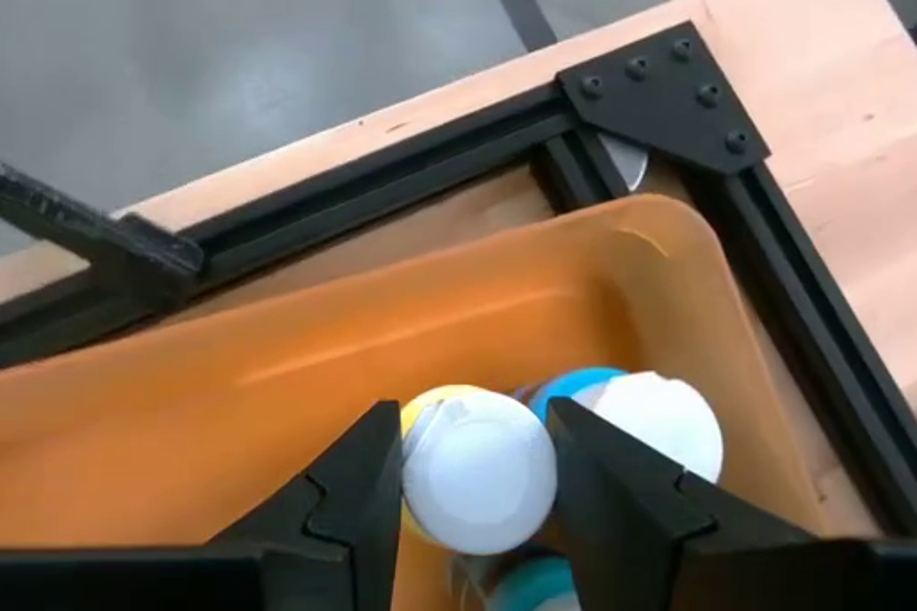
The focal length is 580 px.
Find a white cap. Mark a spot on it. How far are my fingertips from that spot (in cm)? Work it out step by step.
Where the fingertips would meet: at (482, 417), depth ≈ 10.9 cm
White cap: at (479, 460), depth ≈ 9.6 cm
Ahead = object depth - fingertip depth = 9.6 - 10.9 = -1.3 cm
Right of the fingertips ≈ -0.2 cm
Down from the fingertips ≈ 0.5 cm
Straight-line distance = √(ahead² + right² + down²) = √((-1.3)² + (-0.2)² + 0.5²) = 1.4 cm
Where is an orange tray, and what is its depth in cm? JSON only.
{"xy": [116, 444], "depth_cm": 18.8}
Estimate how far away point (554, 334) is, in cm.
21.5
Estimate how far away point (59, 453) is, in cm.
18.5
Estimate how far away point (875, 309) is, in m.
0.23
